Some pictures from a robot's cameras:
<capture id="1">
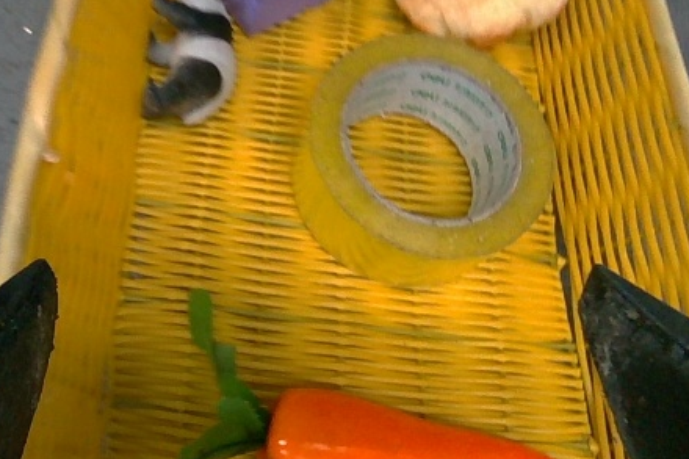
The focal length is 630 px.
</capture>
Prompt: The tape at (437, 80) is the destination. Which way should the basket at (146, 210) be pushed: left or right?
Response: right

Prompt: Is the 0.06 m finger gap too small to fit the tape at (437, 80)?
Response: yep

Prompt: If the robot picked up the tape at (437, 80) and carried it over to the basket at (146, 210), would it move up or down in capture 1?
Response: down

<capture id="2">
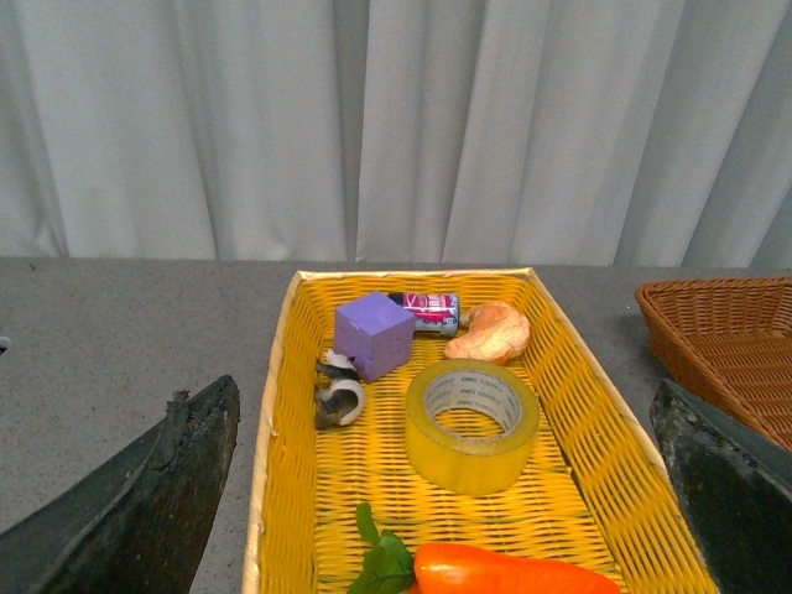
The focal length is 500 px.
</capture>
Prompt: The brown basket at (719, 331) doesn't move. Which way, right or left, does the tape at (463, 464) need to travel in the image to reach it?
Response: right

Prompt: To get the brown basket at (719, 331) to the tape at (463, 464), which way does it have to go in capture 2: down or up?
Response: down

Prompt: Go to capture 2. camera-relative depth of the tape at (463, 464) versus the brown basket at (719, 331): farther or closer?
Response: closer

